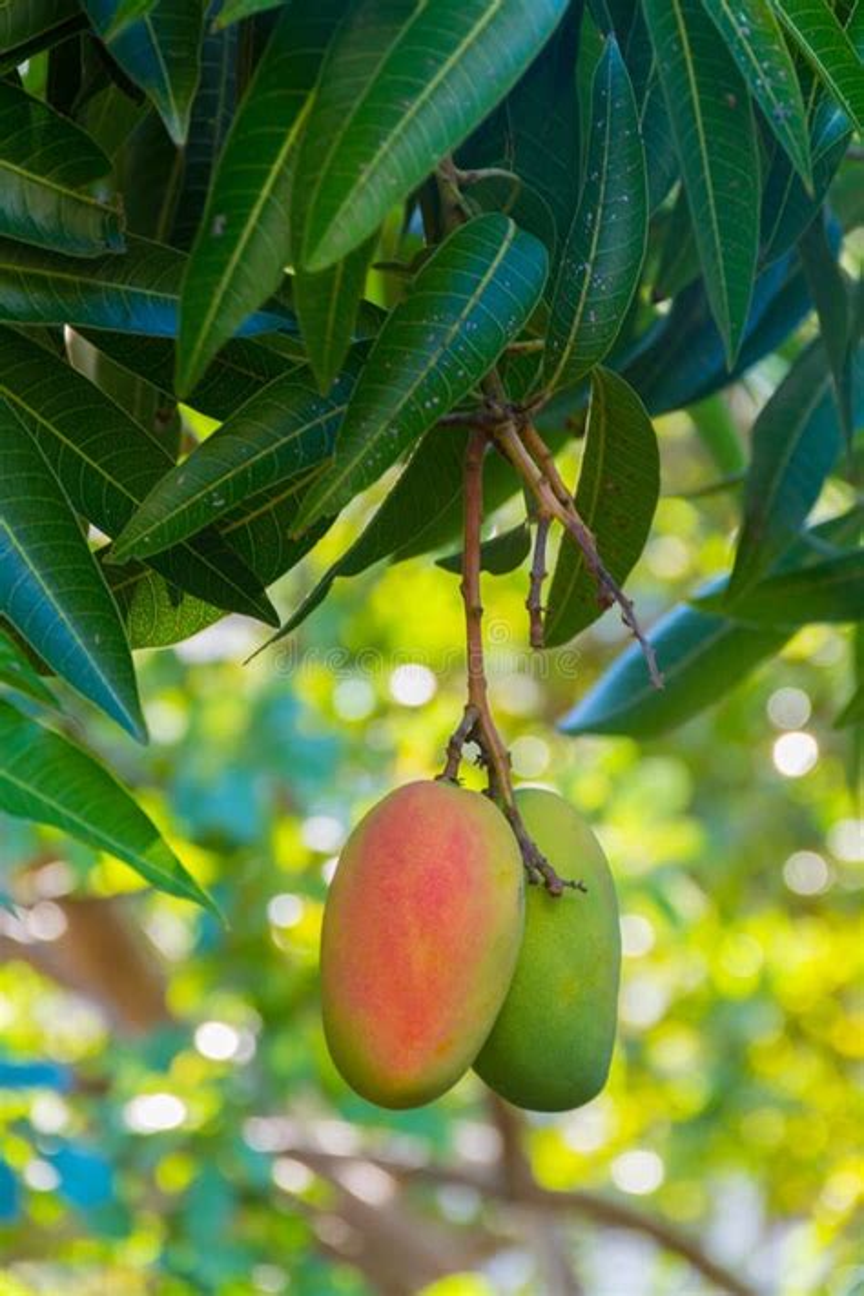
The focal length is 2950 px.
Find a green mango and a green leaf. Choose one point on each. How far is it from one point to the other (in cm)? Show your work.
Green mango: at (558, 974), depth ≈ 108.2 cm
Green leaf: at (602, 232), depth ≈ 106.7 cm
Difference in the image plane ≈ 27.0 cm
Depth difference = 108.2 - 106.7 = 1.5 cm
Total distance = sqrt(difference in the image plane^2 + depth difference^2) = sqrt(27.0^2 + 1.5^2) = 27.0 cm
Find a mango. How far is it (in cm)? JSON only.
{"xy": [420, 939], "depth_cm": 103.9}
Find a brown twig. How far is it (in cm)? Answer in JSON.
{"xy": [478, 680], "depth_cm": 108.0}
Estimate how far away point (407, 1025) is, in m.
1.03
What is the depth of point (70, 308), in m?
1.03
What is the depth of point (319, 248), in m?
0.88
